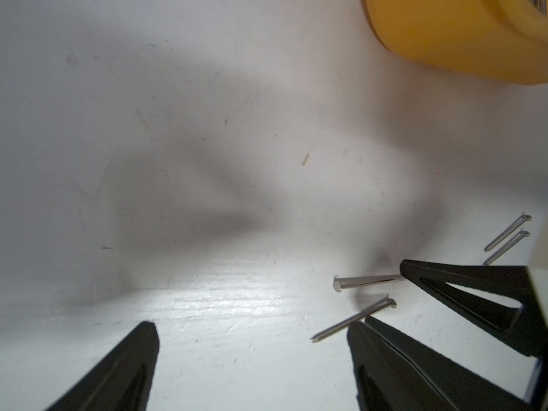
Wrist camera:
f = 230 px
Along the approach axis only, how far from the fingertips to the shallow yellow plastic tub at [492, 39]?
Roughly 67 millimeters.
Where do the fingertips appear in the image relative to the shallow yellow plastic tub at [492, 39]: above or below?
Below.
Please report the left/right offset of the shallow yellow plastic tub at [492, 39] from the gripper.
Right: 112 millimeters.
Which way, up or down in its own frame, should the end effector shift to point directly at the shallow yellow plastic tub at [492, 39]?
Up.
